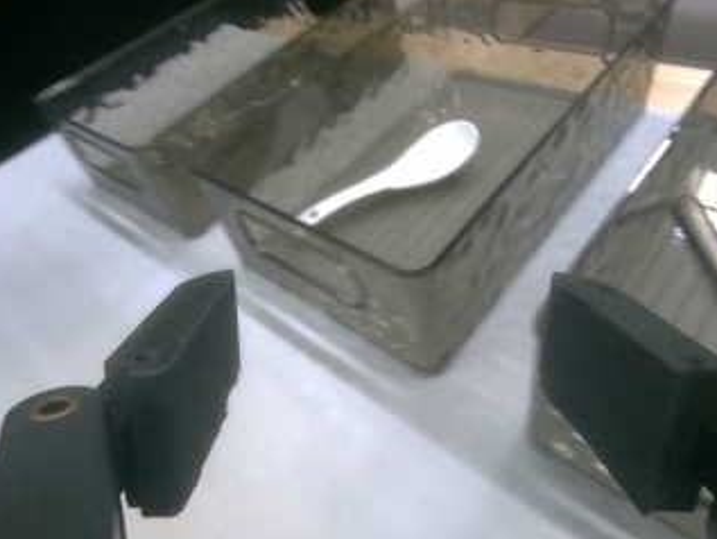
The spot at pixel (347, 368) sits 247 mm from the camera.
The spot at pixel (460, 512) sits 194 mm from the camera.
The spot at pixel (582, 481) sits 194 mm from the camera.
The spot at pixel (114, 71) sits 388 mm from the camera.
